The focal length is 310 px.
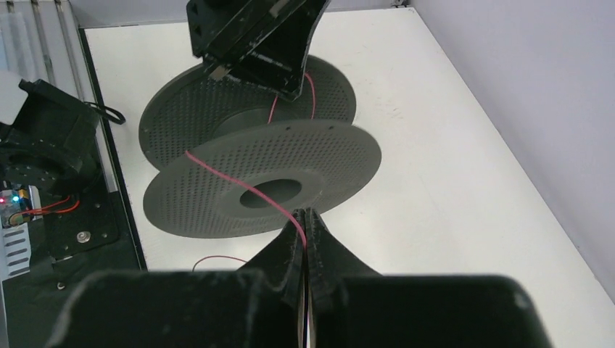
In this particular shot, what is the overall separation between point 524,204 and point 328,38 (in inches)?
19.71

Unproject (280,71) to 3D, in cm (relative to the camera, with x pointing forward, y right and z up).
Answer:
(20.8, -1.9, 7.0)

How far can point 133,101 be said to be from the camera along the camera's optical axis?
454 mm

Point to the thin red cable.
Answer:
[249, 188]

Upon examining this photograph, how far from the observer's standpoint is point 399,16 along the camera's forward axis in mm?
727

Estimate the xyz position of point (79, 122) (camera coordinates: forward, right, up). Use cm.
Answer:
(30.1, -22.2, 5.3)

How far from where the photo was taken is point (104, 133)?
17.11 inches

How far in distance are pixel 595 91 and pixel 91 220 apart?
76.4 cm

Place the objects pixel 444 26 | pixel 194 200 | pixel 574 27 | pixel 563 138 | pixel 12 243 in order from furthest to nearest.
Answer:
1. pixel 444 26
2. pixel 563 138
3. pixel 574 27
4. pixel 12 243
5. pixel 194 200

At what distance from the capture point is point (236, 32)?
5.94 inches

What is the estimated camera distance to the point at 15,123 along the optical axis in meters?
0.27

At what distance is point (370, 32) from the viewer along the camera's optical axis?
2.204 ft

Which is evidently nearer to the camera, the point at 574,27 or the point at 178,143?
the point at 178,143

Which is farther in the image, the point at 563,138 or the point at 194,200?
the point at 563,138

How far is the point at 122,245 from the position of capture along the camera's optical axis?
0.38 metres

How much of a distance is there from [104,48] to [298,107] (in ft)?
1.32

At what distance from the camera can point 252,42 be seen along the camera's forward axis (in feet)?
0.52

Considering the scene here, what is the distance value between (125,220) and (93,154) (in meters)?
0.10
